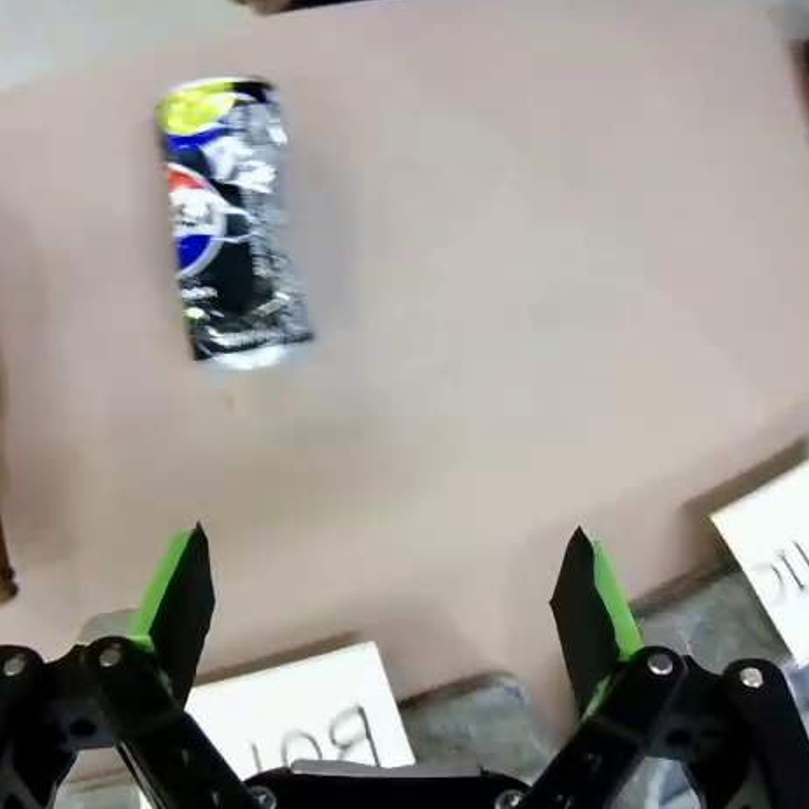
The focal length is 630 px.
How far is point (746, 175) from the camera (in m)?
0.332
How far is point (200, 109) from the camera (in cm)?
22.6
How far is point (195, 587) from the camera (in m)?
0.137
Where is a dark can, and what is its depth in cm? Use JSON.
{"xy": [230, 225], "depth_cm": 23.6}
